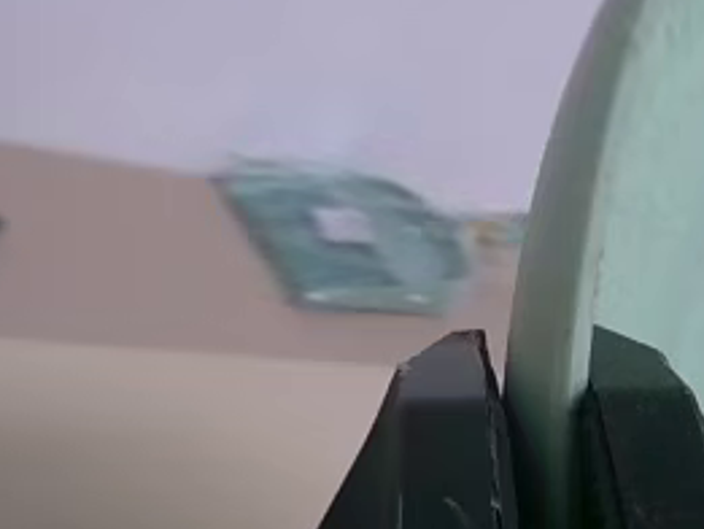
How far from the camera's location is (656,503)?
2.65 inches

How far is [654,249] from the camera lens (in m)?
0.120

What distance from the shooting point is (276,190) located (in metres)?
0.680

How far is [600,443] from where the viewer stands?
7.2cm

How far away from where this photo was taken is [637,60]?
0.284 ft

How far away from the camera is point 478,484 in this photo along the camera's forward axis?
6.9cm

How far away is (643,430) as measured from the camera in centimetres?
7.3

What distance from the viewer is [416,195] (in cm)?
71.1

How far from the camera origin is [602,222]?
3.16 inches
